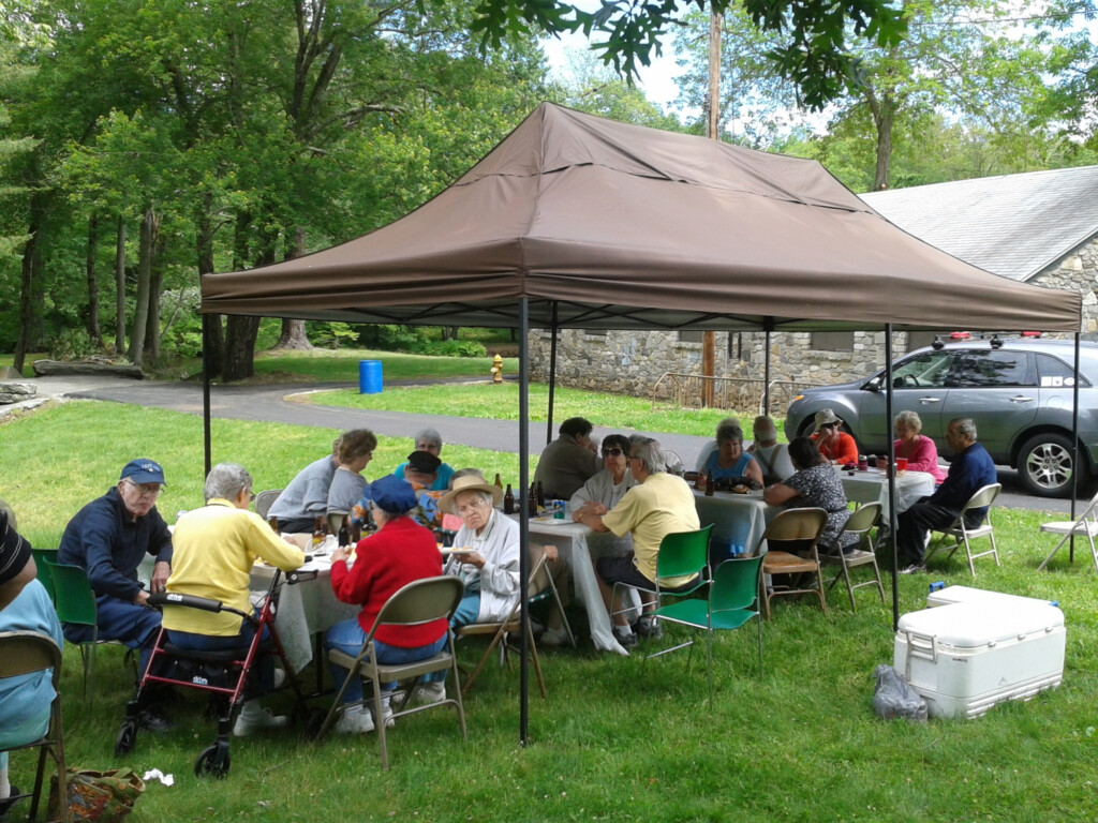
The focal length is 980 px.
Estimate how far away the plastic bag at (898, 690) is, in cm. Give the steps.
Endpoints: (888, 665), (888, 719)
True size ≈ 25.7 cm
Size in the image = 719 − 665 = 54 px
Depth = focal length × true size ÷ size in the image = 980 × 25.7 ÷ 54 = 466.4 cm
